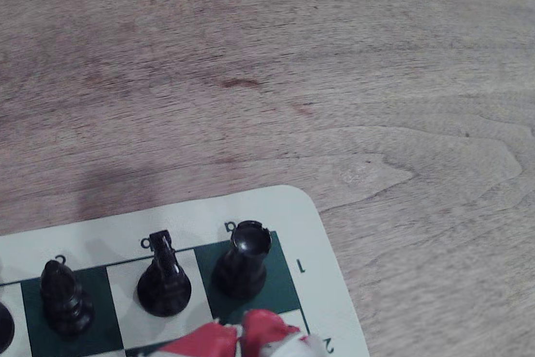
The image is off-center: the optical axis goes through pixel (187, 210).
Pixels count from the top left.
Give the position of the black bishop in the camera frame (x right, y down, z forward), in centimetres.

(-4.5, 3.2, 21.2)

xyz of the black rook relative to the camera, in centimetres, axes x right, y down, z forward.

(2.2, 2.0, 22.9)

Can you work out the 3D position of the knight relative to the camera? Please use x right, y down, z forward and give the numbers in centimetres.

(-1.0, 2.6, 22.9)

